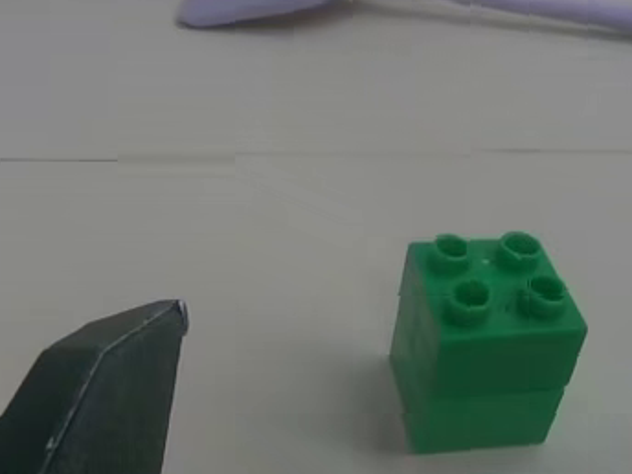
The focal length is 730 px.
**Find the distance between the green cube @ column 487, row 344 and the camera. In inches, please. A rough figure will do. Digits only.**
5

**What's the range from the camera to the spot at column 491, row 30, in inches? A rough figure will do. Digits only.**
13

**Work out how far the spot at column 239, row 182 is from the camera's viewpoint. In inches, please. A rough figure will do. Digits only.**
9

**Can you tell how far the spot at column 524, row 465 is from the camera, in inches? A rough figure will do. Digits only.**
6

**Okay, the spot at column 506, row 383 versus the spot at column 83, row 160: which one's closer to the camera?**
spot at column 506, row 383

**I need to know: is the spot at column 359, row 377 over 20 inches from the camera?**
no

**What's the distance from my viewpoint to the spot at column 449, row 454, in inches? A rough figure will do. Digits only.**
6

